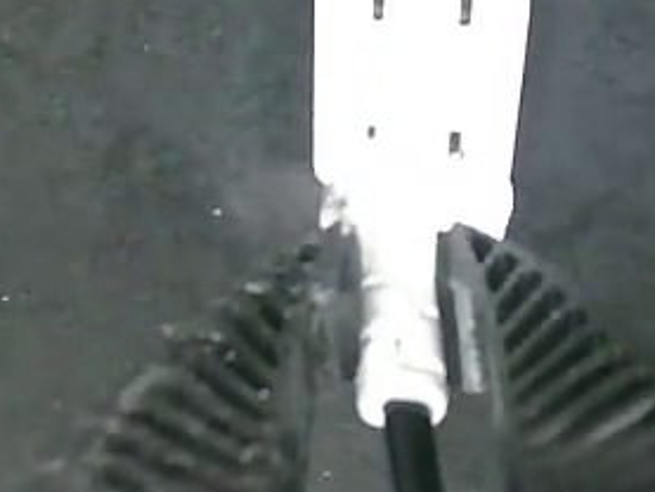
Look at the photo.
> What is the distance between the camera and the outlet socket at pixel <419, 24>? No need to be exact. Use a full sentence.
The z-distance from the camera to the outlet socket at pixel <419, 24> is 14 cm.
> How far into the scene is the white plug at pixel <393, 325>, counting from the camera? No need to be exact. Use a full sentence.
The distance between the lens and the white plug at pixel <393, 325> is 13 cm.
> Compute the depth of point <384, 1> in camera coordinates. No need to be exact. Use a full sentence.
Relative to the camera, point <384, 1> sits at a depth of 14 cm.
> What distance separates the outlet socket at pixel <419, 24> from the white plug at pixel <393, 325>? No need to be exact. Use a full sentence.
Measured point to point, the outlet socket at pixel <419, 24> and the white plug at pixel <393, 325> are 4 cm apart.
